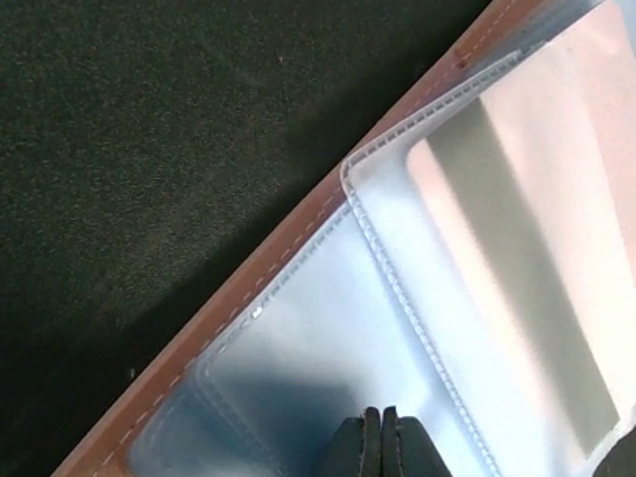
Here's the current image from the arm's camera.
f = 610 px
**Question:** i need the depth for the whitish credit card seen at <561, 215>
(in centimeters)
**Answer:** around 11.0 cm

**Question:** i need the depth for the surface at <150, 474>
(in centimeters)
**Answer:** around 8.1 cm

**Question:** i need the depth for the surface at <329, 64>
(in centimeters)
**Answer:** around 10.3 cm

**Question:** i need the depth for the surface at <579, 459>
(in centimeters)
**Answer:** around 12.6 cm

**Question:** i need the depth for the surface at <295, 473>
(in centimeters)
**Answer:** around 9.1 cm

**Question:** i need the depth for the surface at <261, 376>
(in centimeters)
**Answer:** around 8.8 cm

